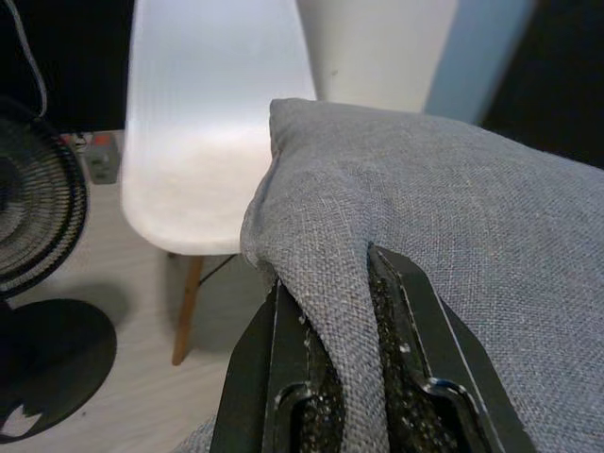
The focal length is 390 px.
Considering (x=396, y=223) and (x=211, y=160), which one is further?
(x=211, y=160)

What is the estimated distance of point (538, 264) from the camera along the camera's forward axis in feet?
0.371

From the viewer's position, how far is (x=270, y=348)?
0.066m

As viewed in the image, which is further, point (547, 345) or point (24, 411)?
point (24, 411)

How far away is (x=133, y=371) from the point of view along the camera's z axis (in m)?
0.868

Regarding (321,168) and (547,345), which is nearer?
(547,345)

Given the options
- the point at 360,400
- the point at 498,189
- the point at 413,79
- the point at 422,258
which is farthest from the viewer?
the point at 413,79

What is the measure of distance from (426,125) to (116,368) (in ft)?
2.981

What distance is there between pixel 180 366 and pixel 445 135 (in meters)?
0.864

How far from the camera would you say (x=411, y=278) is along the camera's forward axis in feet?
0.251

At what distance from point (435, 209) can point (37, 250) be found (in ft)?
2.331

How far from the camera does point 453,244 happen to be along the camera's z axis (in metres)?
0.117

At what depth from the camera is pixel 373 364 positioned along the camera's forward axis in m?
0.067

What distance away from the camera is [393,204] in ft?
0.411

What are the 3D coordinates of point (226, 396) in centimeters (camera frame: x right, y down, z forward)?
(-1.2, 2.7, 6.1)

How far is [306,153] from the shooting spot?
0.566 ft

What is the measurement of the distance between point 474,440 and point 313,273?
0.038 m

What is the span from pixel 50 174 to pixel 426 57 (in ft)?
2.048

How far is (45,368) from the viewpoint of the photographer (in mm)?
826

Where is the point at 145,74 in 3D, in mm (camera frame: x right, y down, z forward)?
(-324, -308, 785)

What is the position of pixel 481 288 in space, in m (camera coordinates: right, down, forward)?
(0.049, 0.017, 0.106)

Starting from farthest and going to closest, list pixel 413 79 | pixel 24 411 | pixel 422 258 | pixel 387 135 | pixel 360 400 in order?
pixel 24 411
pixel 413 79
pixel 387 135
pixel 422 258
pixel 360 400

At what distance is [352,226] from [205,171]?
2.355ft
